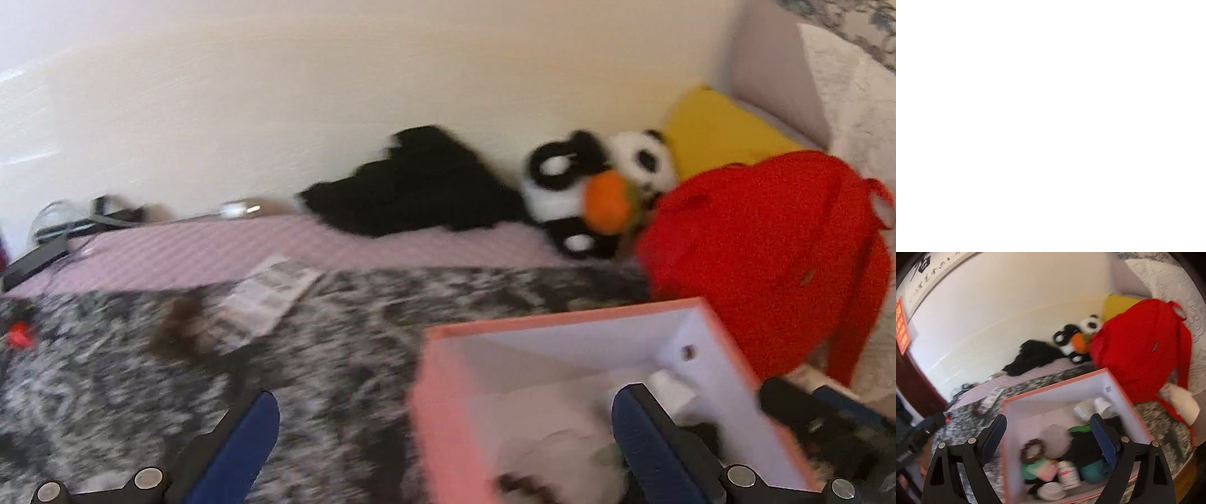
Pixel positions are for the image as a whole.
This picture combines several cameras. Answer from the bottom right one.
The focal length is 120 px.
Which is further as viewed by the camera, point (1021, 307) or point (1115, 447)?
point (1021, 307)

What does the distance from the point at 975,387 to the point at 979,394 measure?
0.120 m

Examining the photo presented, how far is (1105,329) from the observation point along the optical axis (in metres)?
0.387

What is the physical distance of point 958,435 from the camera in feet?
1.489

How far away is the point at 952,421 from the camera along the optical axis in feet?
1.777

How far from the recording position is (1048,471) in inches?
10.30

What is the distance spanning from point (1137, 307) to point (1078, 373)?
406mm

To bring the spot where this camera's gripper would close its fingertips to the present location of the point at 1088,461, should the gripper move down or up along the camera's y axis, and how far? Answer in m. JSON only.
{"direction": "down", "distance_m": 0.156}

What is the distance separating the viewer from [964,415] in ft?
1.806

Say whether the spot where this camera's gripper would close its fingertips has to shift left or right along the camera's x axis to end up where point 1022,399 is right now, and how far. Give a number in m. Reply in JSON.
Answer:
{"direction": "left", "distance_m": 0.082}

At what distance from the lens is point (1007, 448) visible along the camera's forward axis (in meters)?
0.275

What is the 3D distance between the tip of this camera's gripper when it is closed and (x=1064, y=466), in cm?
21.8

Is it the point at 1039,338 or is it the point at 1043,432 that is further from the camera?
the point at 1039,338

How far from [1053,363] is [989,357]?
420 millimetres

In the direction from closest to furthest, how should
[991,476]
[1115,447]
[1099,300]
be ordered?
[1115,447], [991,476], [1099,300]

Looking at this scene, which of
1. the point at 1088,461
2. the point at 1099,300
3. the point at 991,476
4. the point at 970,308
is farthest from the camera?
the point at 1099,300

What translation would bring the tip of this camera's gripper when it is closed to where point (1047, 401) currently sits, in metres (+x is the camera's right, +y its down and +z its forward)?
(-0.004, 0.024, 0.272)

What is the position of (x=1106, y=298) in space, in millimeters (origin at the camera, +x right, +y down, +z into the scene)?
(365, -538, 534)

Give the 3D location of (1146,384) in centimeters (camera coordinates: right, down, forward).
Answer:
(35.1, 0.2, 31.7)

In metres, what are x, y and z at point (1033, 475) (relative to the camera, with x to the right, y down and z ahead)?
(-0.043, 0.260, 0.264)

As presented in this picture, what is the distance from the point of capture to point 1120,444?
0.215 ft

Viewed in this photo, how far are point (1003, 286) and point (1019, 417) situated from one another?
665mm

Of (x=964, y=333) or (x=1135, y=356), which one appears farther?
(x=964, y=333)

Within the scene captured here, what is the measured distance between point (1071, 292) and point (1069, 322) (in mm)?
191

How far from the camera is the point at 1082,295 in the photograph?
53.5 centimetres

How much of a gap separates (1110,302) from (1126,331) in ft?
1.174

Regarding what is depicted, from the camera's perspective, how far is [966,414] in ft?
1.809
